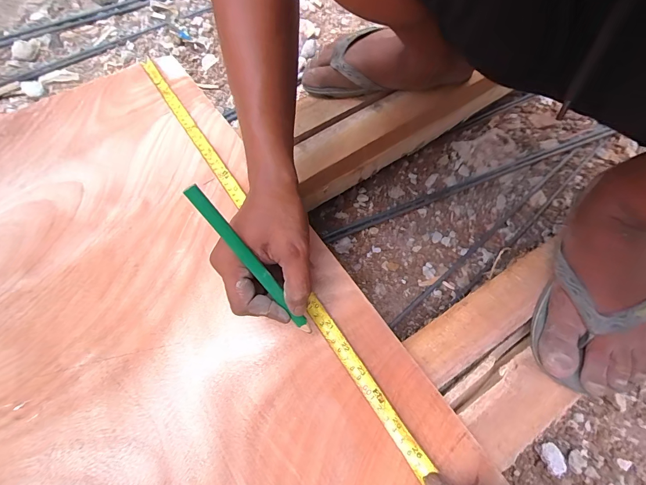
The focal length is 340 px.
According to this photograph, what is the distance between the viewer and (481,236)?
50.2 cm

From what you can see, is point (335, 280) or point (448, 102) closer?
point (335, 280)

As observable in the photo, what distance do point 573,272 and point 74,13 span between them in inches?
40.89

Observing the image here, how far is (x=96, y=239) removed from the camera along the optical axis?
1.255 ft

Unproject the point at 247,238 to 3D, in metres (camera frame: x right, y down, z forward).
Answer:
(-0.061, -0.004, 0.272)

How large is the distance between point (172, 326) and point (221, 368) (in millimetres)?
67

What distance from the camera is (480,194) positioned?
537 mm

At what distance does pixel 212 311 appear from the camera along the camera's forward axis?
33.9cm

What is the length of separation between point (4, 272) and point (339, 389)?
383mm

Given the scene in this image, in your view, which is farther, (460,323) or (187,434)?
(460,323)

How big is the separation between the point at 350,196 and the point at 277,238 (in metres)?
0.282

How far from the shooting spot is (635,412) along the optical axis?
0.401 meters

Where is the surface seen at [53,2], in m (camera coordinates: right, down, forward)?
(-0.599, -0.533, 0.747)

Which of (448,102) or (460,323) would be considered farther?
(448,102)

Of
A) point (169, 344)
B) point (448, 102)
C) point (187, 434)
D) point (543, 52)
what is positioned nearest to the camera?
point (543, 52)

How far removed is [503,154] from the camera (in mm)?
553

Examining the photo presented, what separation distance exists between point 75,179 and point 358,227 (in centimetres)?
37.8

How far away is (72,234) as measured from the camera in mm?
387

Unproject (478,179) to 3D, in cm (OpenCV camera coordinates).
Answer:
(24.8, -10.1, 53.8)

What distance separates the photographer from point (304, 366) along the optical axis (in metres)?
0.313

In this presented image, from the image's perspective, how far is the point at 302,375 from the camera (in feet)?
1.016

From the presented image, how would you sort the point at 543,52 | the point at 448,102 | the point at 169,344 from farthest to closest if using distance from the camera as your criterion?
the point at 448,102, the point at 169,344, the point at 543,52

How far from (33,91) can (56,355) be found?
1.908 ft
